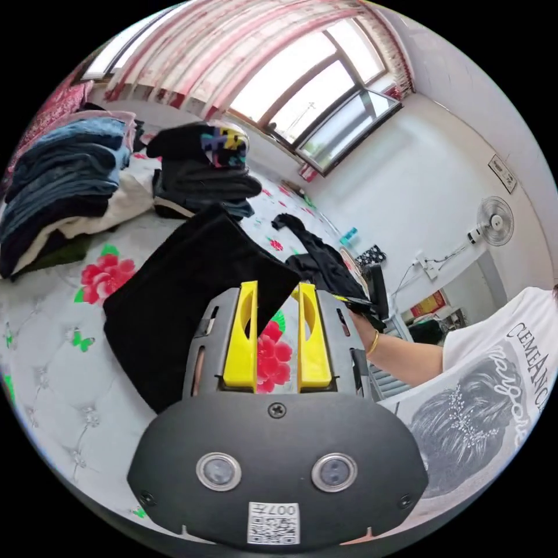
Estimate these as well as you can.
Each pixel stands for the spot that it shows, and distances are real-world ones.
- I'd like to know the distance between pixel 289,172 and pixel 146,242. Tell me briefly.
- Straight line: 2.238 m.
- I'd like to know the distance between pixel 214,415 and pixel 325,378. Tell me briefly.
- Straight line: 0.047 m.
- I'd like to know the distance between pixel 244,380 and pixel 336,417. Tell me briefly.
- Straight line: 0.040 m.
